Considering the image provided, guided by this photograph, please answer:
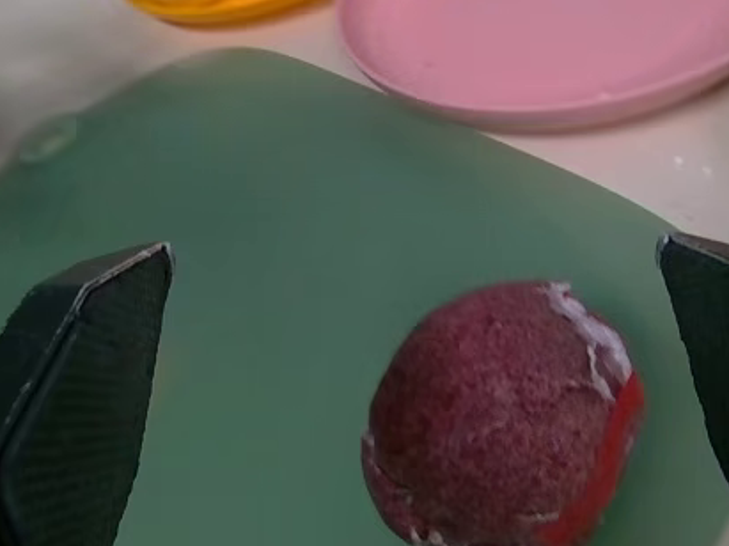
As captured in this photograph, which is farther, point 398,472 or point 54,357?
point 398,472

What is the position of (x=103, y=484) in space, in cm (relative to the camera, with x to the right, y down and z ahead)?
(-2.7, 2.2, 7.5)

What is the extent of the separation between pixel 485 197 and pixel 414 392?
109 mm

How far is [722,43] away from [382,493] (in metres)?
0.201

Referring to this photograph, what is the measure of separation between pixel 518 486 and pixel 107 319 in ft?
0.316

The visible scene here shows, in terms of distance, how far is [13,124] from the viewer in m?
0.367

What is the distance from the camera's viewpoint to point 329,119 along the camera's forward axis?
0.294 meters

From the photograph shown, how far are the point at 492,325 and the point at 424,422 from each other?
25 millimetres

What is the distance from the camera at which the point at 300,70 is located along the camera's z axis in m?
0.323

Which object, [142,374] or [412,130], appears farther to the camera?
[412,130]

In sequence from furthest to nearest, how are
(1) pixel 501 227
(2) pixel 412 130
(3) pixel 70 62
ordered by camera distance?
(3) pixel 70 62 > (2) pixel 412 130 > (1) pixel 501 227

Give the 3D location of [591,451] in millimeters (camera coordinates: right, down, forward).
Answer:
(46, 36, 146)

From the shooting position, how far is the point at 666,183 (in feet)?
0.743

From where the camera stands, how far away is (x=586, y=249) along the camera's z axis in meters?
0.219

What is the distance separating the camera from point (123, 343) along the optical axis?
8.1cm

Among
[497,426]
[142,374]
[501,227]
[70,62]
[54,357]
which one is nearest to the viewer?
[54,357]

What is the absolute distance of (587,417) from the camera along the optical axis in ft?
0.480

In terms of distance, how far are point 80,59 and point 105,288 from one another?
1.193 feet

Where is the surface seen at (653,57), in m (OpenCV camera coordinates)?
(0.109, -0.081, 0.257)

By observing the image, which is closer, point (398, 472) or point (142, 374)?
point (142, 374)

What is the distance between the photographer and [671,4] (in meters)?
0.274

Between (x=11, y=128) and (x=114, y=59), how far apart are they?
6.7cm

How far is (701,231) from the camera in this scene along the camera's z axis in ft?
0.698
